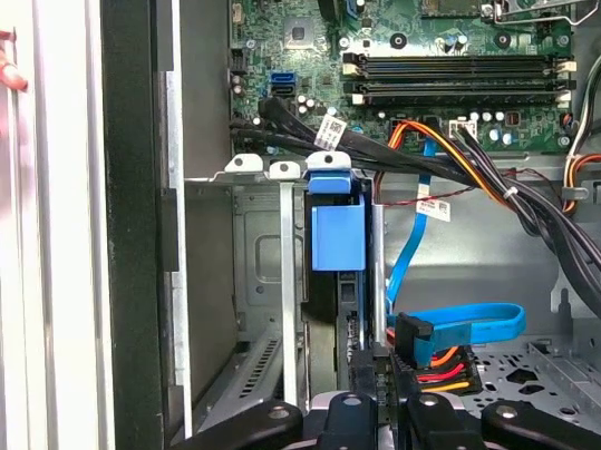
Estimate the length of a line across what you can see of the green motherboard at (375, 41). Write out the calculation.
Physical span ≈ 24.3 cm
Endpoints: (231, 41), (570, 41)
Span in the image = 570 - 231 = 339 px
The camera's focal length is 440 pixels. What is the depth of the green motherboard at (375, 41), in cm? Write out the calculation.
Depth = focal length * physical span / span in the image = 440 * 24.3 / 339 = 31.5 cm
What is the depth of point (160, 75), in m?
0.166
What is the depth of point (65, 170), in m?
0.339
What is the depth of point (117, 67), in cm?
16.0
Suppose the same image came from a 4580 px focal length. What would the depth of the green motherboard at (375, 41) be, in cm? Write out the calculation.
Depth = focal length * physical span / span in the image = 4580 * 24.3 / 339 = 328.3 cm
